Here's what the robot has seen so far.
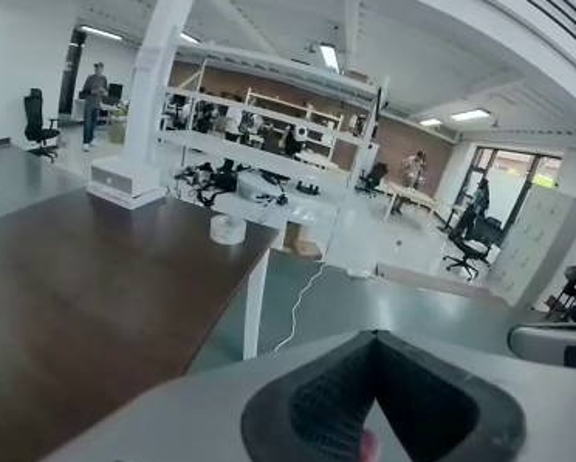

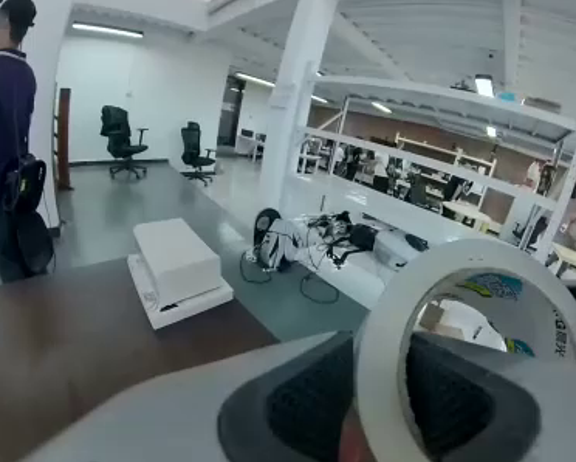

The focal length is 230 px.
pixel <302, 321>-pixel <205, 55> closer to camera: pixel <302, 321>
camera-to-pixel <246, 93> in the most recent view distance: 19.5 feet
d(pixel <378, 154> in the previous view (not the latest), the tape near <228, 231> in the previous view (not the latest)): 17.2 feet
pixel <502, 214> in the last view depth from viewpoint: 13.7 feet
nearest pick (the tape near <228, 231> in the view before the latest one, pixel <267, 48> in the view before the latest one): the tape near <228, 231> in the view before the latest one
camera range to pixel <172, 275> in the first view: 1.9 feet
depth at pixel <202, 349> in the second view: 1.5 feet
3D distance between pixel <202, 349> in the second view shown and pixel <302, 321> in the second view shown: 3.9 feet
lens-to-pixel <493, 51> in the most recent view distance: 4.8 feet
